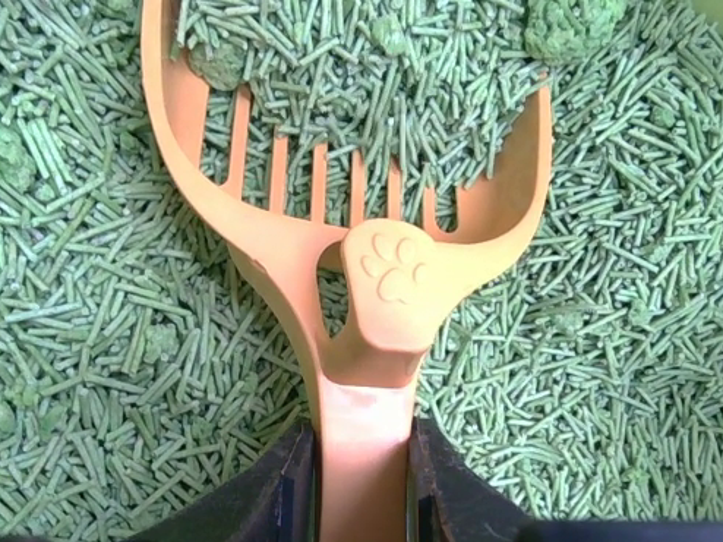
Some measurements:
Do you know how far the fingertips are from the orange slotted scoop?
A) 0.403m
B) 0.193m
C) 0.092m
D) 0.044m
D
